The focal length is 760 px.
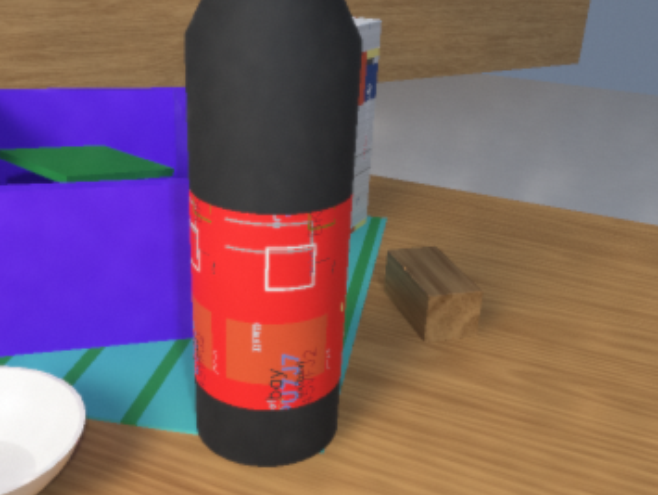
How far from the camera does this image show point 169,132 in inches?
30.92

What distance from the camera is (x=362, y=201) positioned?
767 millimetres

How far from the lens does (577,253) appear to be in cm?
75.2

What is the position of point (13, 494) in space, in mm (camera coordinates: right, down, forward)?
(-151, 118, 360)

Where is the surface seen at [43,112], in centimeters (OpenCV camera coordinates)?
(-27.7, -13.1, 74.4)

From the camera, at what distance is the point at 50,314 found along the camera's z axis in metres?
0.523

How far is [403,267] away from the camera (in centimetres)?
60.6

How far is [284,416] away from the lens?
421 millimetres

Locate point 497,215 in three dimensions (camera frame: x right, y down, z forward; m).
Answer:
(0.185, -0.034, 0.836)

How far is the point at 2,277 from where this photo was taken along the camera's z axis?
0.504 m

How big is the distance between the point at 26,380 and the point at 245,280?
0.164 m

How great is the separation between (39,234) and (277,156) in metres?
0.219

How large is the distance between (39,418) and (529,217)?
569mm

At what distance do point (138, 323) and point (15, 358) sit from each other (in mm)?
85

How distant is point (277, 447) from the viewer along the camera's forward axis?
1.405ft

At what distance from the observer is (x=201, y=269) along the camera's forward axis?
40.2 centimetres
